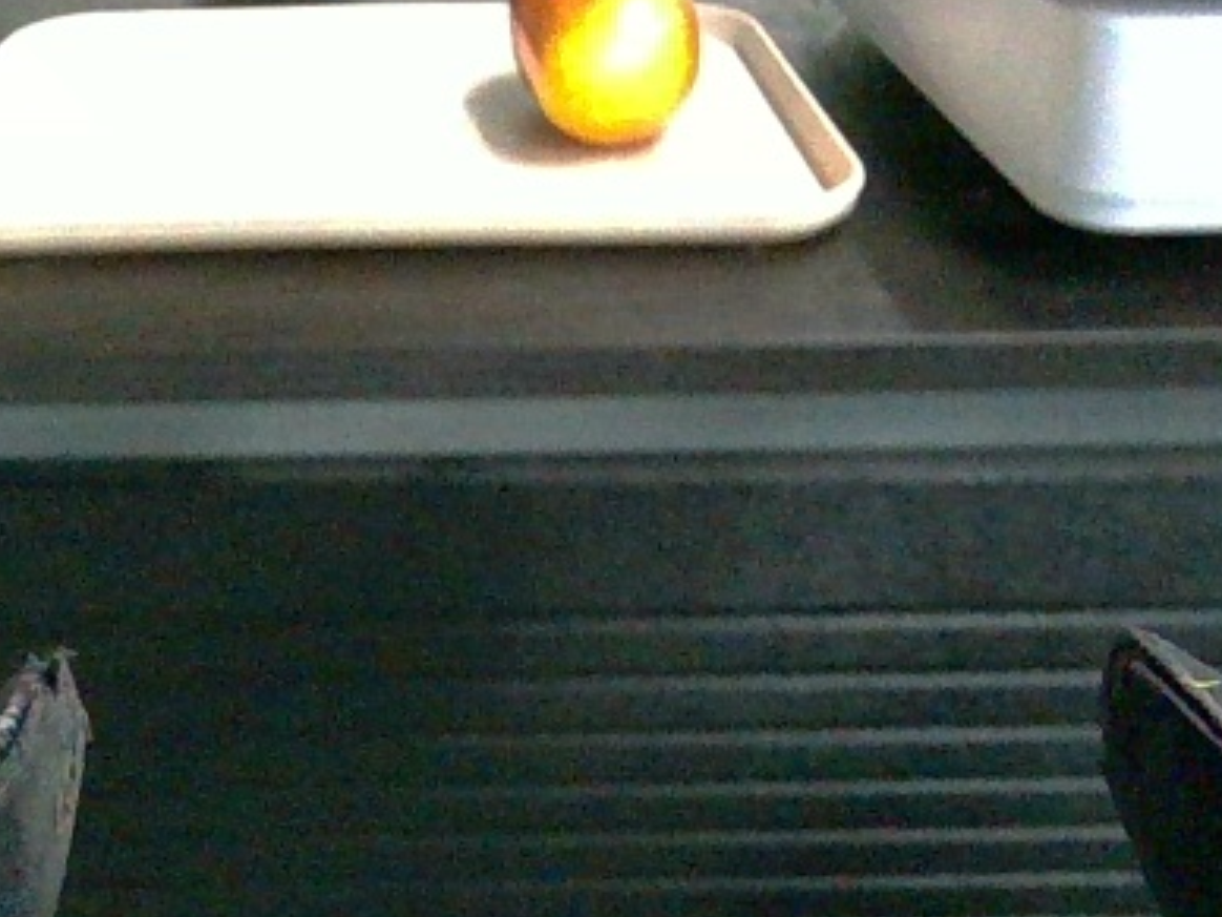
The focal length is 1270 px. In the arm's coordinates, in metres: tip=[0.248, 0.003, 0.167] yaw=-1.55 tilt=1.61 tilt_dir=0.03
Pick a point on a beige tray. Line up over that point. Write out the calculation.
Beige tray: at (354, 133)
Spot straight below the gripper: below the picture
Offset right in the picture ≈ -0.049 m
Offset up in the picture ≈ 0.351 m
Picture right, in the arm's axes = (cos(yaw), sin(yaw)) = (cos(-1.55), sin(-1.55)) = (0.021, -1.000)
Picture up, in the arm's axes = (-sin(yaw), cos(yaw)) = (1.000, 0.021)
Move = offset right × picture right + offset up × picture up = -0.049 × (0.021, -1.000) + 0.351 × (1.000, 0.021) = (0.350, 0.056) m
Goal = tip + move = (0.248, 0.003) + (0.350, 0.056) = (0.598, 0.059) m
Distance to move = √(0.350² + 0.056²) = 0.354 m
Lined up before moving (within 0.02 m)? 0.354 ≥ 0.02, so no
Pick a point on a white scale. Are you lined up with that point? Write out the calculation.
White scale: at (1173, 1)
Spot straight below the gripper: below the picture
Offset right in the picture ≈ 0.159 m
Offset up in the picture ≈ 0.231 m
Picture right, in the arm's axes = (cos(yaw), sin(yaw)) = (cos(-1.55), sin(-1.55)) = (0.021, -1.000)
Picture up, in the arm's axes = (-sin(yaw), cos(yaw)) = (1.000, 0.021)
Move = offset right × picture right + offset up × picture up = 0.159 × (0.021, -1.000) + 0.231 × (1.000, 0.021) = (0.234, -0.154) m
Goal = tip + move = (0.248, 0.003) + (0.234, -0.154) = (0.482, -0.151) m
Distance to move = √(0.234² + (-0.154)²) = 0.280 m
Lined up (within 0.02 m)? 0.280 ≥ 0.02, so no
